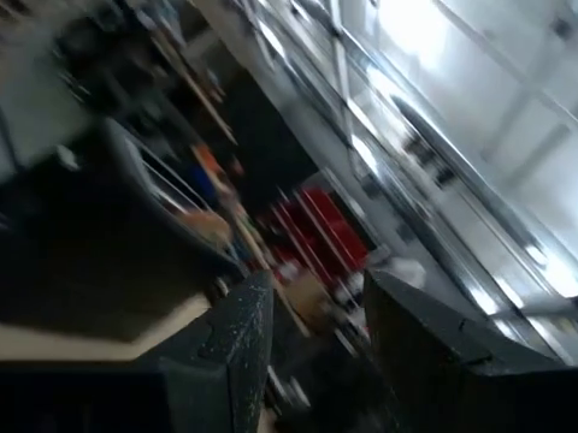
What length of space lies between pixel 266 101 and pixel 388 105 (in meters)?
1.744

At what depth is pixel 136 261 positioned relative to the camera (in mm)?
348

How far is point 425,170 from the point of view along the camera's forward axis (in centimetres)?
451.5

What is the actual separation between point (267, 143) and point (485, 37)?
271.1 centimetres

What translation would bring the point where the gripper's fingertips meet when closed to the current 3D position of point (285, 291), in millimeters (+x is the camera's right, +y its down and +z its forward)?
(-33, 532, 2750)

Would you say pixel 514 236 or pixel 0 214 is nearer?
pixel 0 214

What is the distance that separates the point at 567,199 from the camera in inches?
129.03

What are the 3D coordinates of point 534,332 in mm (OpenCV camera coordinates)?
(2672, 1268, 4217)

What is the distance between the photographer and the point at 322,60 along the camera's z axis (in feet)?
16.694

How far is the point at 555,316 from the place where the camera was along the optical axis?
12.482ft

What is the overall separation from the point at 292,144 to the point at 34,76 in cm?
295.8

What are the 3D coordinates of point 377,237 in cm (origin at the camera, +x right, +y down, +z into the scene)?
(108.8, 26.0, 481.3)

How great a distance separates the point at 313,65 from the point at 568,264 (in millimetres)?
3784

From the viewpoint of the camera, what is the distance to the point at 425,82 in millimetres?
4015

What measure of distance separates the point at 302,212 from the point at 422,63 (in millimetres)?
2065

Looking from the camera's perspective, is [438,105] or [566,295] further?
[438,105]

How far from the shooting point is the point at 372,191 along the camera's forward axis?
528.7 cm

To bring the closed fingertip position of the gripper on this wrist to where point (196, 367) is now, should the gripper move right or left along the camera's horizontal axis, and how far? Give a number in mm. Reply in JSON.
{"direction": "left", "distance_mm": 22}

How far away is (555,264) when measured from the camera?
3.574 meters

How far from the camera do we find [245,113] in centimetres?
505.7

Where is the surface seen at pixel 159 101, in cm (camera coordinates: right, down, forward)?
(-124.4, -110.3, 373.0)

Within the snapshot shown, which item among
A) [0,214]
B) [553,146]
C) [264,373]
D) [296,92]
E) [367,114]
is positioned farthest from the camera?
[296,92]

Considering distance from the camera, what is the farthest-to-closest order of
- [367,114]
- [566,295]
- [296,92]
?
[296,92]
[367,114]
[566,295]

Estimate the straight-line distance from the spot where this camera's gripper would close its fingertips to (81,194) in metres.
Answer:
0.268

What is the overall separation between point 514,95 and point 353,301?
6.992ft

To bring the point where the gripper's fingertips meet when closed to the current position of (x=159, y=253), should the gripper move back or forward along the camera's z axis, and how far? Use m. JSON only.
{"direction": "forward", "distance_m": 0.246}

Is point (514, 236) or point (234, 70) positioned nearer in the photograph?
point (514, 236)
